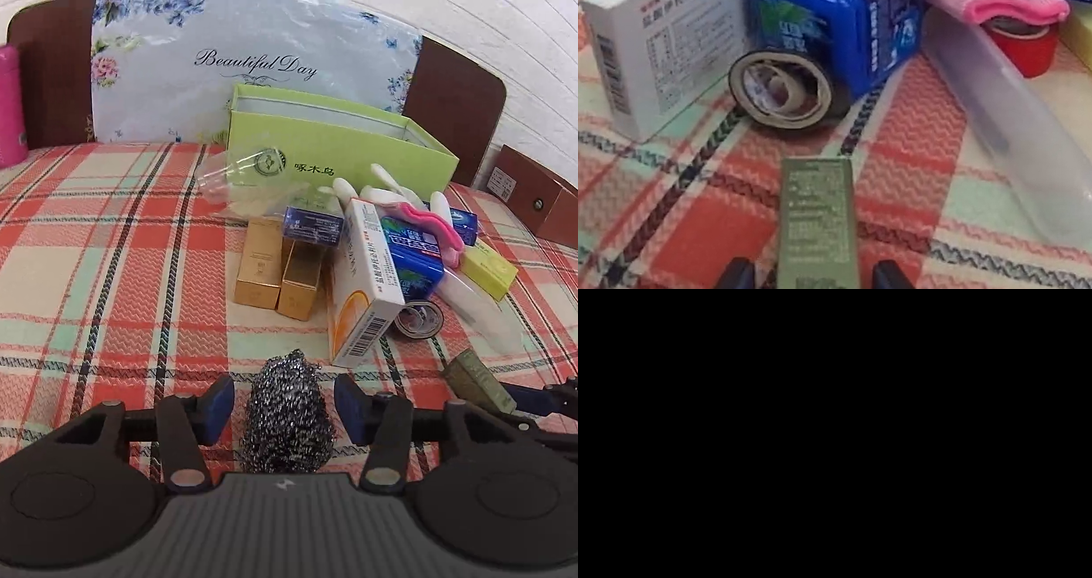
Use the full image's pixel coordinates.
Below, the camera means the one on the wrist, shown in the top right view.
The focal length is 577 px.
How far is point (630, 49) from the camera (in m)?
0.205
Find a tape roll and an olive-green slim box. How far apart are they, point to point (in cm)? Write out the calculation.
Tape roll: at (781, 86), depth ≈ 23.0 cm
Olive-green slim box: at (817, 251), depth ≈ 14.0 cm
Gap in the image plane ≈ 4.9 cm
Depth gap = 23.0 − 14.0 = 9.0 cm
Straight-line distance = √(gap in the image plane² + depth gap²) = √(4.9² + 9.0²) = 10.2 cm
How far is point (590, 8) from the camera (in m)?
0.193
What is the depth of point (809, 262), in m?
0.137
